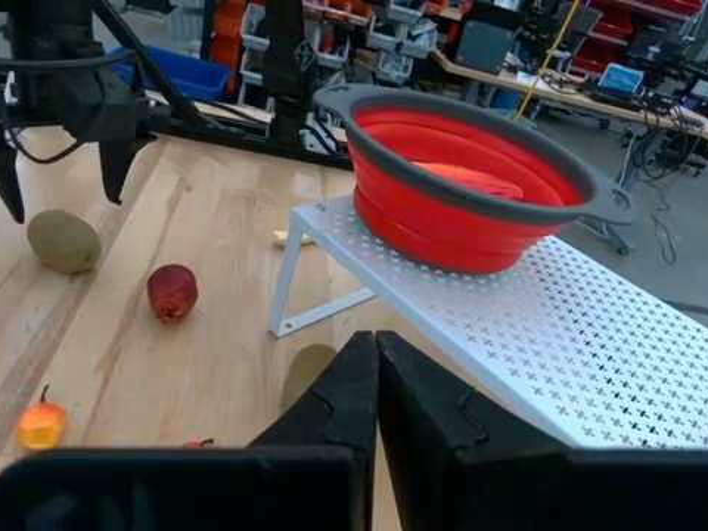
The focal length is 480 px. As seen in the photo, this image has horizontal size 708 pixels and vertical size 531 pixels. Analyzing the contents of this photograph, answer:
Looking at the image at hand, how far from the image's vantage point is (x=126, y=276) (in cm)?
45.5

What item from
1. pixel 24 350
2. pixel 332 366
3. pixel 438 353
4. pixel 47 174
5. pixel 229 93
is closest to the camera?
pixel 332 366

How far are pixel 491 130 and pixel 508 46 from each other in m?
2.009

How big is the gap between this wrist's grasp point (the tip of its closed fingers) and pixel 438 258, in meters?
0.234

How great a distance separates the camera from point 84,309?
1.336ft

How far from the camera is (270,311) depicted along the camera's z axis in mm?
473

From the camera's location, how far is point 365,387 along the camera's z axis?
0.075 metres

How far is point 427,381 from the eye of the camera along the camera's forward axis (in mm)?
78

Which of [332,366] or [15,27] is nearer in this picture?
[332,366]

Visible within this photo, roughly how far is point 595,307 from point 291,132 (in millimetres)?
531

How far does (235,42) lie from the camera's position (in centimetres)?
243.6

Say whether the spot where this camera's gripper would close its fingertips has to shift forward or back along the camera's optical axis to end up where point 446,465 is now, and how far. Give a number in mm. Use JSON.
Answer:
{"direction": "back", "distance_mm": 49}

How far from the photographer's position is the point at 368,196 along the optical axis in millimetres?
342

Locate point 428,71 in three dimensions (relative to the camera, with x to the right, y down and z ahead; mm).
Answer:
(351, -922, 2280)

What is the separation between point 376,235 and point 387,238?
0.011 meters

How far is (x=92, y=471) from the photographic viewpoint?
0.109 feet

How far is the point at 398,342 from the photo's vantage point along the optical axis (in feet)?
0.320

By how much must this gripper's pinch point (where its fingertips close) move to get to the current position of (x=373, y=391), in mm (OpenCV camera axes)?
(-1, 1, -36)

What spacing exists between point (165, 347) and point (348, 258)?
185 millimetres

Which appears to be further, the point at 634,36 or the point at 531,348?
the point at 634,36

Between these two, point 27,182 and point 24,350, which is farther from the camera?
point 27,182

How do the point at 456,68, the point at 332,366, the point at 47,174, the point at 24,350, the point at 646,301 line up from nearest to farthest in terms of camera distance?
the point at 332,366 → the point at 24,350 → the point at 646,301 → the point at 47,174 → the point at 456,68

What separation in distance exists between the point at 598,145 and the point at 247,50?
11.589 ft

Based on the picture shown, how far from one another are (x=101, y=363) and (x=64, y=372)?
0.027 m

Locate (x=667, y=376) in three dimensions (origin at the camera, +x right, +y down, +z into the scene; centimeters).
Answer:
(20.9, 7.5, 32.8)

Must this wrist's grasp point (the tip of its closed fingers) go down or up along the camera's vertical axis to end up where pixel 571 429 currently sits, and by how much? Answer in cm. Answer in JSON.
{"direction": "down", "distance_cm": 7.1}

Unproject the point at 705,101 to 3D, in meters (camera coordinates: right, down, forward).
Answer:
(3.224, -1.511, 4.521)
